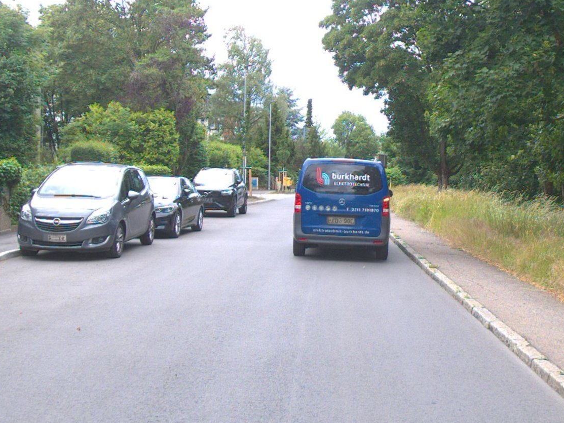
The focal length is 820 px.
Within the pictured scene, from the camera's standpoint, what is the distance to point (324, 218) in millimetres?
14861

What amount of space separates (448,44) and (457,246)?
488cm

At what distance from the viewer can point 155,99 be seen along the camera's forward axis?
43988 mm

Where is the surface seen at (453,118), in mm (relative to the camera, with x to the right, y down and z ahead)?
(3904, -2019, 18317)

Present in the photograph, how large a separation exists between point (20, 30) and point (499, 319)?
69.3 ft

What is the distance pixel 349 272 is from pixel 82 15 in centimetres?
3728

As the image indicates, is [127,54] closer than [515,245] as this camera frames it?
No

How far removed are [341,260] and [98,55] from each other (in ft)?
110

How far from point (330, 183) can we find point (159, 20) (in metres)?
32.9

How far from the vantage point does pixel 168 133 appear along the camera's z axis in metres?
42.9

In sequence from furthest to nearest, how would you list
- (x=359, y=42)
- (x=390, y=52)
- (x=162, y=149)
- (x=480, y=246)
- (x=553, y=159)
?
(x=359, y=42) → (x=390, y=52) → (x=162, y=149) → (x=553, y=159) → (x=480, y=246)

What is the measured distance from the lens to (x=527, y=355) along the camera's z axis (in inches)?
279

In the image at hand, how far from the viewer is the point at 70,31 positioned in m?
46.2

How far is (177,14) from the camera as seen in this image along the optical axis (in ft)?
150

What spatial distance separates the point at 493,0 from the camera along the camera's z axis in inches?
554

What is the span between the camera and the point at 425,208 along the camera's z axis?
2596cm

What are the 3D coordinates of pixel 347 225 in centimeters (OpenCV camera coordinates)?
(119, 25, 1481)

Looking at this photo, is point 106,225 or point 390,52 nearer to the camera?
point 106,225

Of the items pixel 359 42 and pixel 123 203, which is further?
pixel 359 42

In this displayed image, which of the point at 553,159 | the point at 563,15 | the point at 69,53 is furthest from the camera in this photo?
the point at 69,53

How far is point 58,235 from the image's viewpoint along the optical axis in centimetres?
1398

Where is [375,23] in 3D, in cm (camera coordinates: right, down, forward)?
(596, -1144, 5143)

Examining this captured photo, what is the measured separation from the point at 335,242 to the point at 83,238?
436 cm
